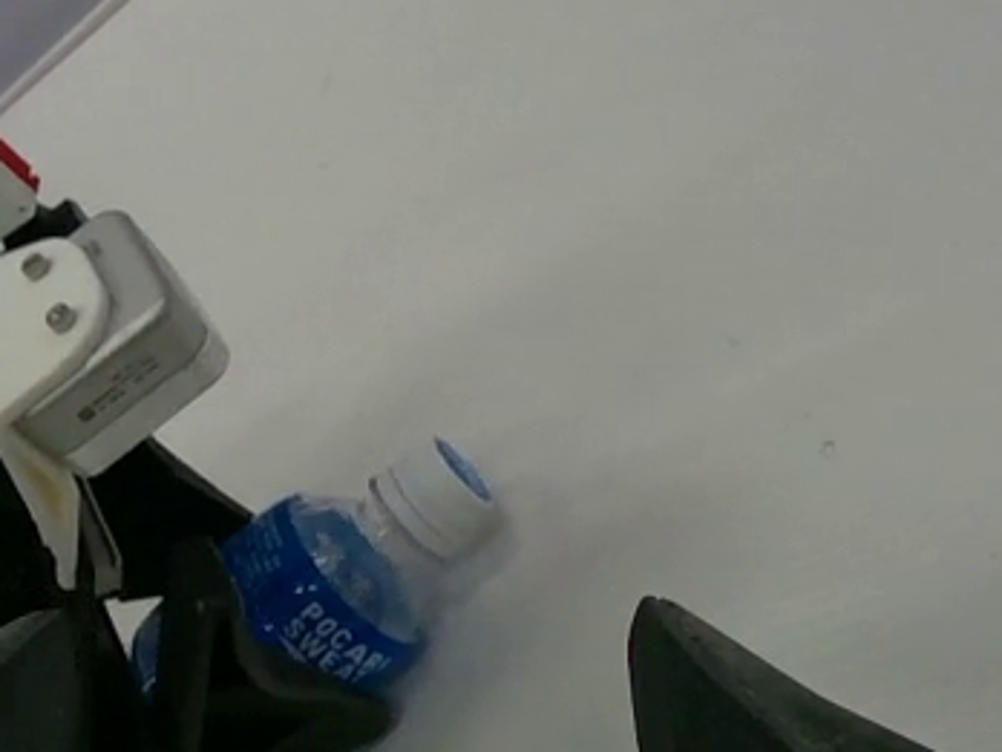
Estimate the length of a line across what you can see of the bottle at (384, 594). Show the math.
Physical size ≈ 5.2 cm
Endpoints: (347, 499), (411, 662)
Size in the image = √((411 - 347)² + (662 - 499)²) = 175 px
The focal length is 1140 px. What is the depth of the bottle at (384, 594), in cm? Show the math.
Depth = focal length × physical size / size in the image = 1140 × 5.2 / 175 = 33.9 cm
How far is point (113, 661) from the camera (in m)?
0.280
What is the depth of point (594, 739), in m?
0.304
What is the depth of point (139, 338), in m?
0.219
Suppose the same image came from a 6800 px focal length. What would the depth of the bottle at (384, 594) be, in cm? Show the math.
Depth = focal length × physical size / size in the image = 6800 × 5.2 / 175 = 202.1 cm
